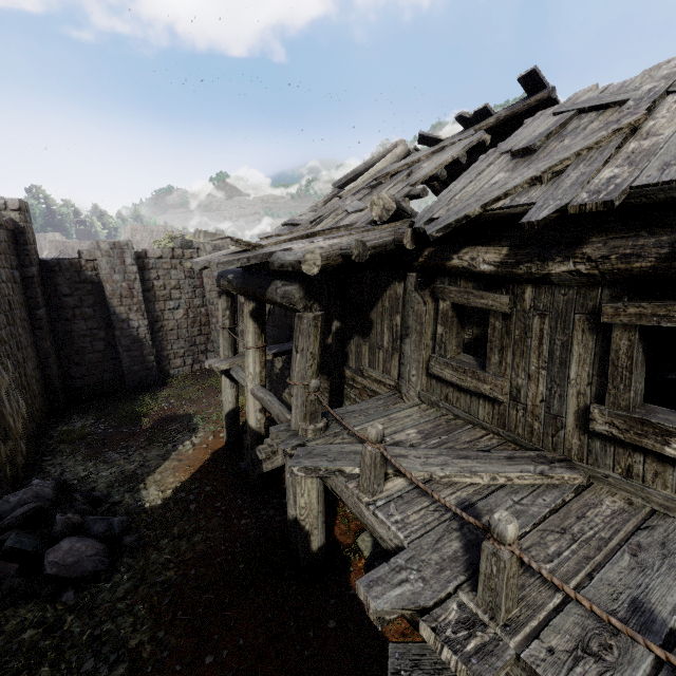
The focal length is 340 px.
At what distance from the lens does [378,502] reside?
3652 mm

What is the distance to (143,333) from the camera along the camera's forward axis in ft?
49.1

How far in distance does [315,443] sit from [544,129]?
594 cm

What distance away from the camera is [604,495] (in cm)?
359

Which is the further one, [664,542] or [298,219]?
[298,219]

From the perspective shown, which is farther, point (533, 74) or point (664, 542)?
point (533, 74)

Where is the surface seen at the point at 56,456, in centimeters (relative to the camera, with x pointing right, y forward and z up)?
(-801, 962, -338)

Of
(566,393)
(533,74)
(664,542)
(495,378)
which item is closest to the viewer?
(664,542)

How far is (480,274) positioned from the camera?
479cm

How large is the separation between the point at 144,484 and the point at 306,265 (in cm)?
735

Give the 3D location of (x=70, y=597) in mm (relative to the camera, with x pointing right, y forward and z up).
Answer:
(-4252, 5367, -4118)

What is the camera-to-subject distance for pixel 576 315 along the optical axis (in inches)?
152

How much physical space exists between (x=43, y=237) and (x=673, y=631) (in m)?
72.6

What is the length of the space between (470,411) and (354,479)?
7.40 ft

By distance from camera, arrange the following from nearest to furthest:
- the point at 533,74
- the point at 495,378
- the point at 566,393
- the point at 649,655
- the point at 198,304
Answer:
the point at 649,655 < the point at 566,393 < the point at 495,378 < the point at 533,74 < the point at 198,304

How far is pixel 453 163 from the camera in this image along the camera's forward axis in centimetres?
753

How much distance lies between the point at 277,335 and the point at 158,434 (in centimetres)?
485

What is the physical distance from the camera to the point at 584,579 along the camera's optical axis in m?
2.72

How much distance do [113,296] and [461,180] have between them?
46.2ft

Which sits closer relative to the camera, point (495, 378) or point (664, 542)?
point (664, 542)

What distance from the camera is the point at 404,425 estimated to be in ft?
17.1

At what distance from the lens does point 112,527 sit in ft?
21.5

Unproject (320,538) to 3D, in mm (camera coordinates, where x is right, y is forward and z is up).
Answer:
(-279, 5402, -3199)
